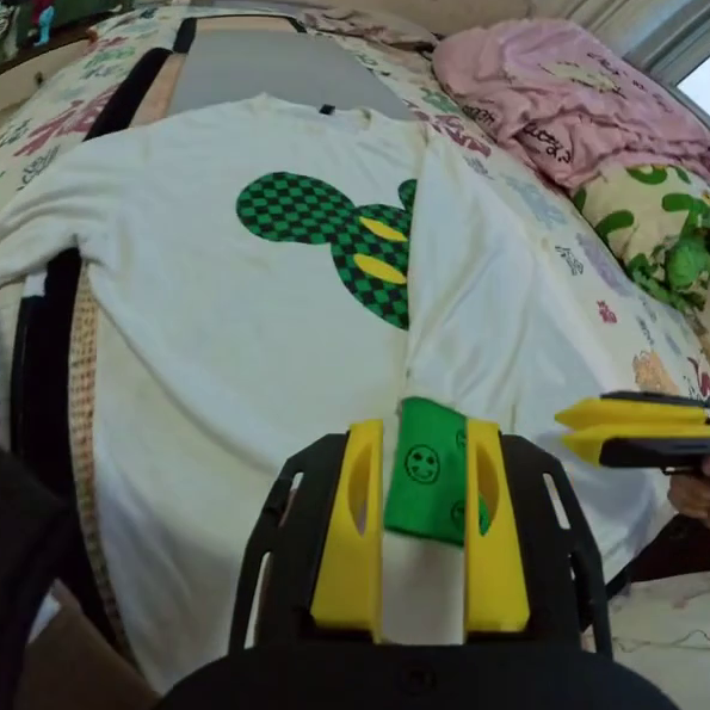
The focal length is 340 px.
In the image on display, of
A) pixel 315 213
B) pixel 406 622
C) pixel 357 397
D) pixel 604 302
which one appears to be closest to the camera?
pixel 406 622

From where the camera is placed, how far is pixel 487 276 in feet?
1.388

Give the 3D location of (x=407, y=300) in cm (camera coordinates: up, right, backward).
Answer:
(5.8, 5.3, -35.1)

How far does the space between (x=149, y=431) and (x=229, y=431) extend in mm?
59

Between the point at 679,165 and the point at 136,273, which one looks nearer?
the point at 136,273

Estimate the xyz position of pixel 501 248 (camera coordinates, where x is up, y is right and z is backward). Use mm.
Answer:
(169, 214, -473)

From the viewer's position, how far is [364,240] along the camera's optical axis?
1.234 ft

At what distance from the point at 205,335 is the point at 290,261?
4.42 inches

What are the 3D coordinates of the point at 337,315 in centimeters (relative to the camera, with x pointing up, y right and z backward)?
(3.6, -1.7, -31.2)

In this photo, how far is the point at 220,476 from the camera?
0.707 feet

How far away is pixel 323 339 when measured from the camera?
0.295 metres

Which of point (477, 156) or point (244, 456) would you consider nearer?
point (244, 456)

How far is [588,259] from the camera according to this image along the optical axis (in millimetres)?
627

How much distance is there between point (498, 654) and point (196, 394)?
0.245 meters

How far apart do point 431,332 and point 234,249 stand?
211 mm

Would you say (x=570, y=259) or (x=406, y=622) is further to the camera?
(x=570, y=259)

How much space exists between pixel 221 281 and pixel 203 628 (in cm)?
27.1

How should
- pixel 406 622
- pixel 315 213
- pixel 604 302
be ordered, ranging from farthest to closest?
pixel 604 302, pixel 315 213, pixel 406 622

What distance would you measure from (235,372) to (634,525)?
49.3 centimetres

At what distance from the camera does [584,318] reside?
477 mm

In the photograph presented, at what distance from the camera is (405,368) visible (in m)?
0.305

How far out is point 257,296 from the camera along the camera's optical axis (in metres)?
0.299

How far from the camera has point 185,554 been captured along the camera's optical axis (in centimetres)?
18.4
